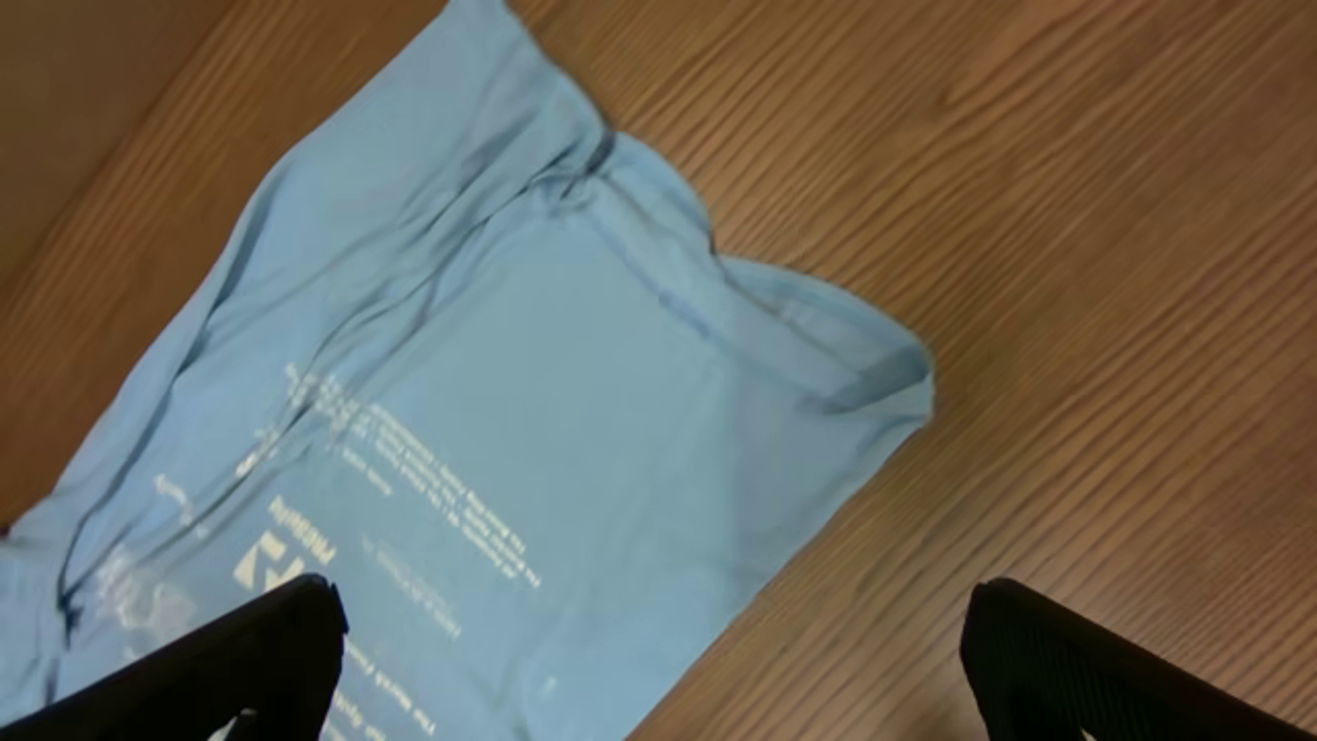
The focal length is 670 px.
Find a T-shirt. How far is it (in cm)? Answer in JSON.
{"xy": [523, 414], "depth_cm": 41.1}
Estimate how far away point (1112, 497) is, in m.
0.36
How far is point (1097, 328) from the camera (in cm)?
35.7
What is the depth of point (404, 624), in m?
0.43
